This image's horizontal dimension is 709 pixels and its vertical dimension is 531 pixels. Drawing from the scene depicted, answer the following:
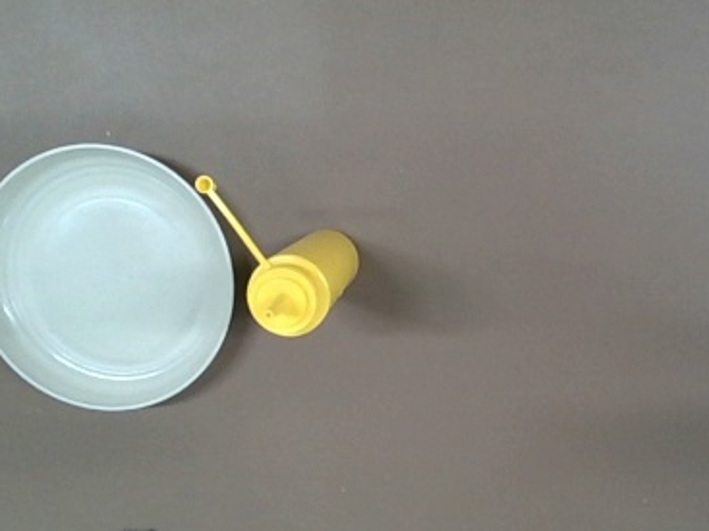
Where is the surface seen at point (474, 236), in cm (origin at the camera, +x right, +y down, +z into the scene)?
(8.8, -2.1, 54.4)

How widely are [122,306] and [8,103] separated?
0.170 m

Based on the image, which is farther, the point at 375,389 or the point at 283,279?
the point at 375,389

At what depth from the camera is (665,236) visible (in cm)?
52.5

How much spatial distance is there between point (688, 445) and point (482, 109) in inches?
11.77

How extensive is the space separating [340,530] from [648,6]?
1.495 ft

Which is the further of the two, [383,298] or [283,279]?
[383,298]

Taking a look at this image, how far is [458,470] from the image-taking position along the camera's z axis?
573mm

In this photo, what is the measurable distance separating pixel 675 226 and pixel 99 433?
47.1 cm

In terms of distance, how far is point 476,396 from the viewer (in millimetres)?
562

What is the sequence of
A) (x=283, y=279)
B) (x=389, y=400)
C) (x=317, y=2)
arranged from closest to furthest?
(x=283, y=279) → (x=317, y=2) → (x=389, y=400)

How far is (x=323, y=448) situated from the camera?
586 mm

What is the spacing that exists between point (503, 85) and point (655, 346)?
22.3 cm

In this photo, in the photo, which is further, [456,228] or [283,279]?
[456,228]

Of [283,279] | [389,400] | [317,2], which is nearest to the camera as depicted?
[283,279]

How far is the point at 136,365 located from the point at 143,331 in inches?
1.09

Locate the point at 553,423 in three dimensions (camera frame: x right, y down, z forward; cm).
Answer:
(15.2, 12.1, 55.7)

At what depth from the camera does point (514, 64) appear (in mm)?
523

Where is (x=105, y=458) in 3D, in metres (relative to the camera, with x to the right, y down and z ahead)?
(-0.197, 0.154, 0.614)

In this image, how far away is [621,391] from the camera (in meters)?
0.546

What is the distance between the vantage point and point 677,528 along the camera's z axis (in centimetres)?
55.6

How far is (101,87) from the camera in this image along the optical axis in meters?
0.569

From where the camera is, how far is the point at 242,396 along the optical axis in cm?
58.9
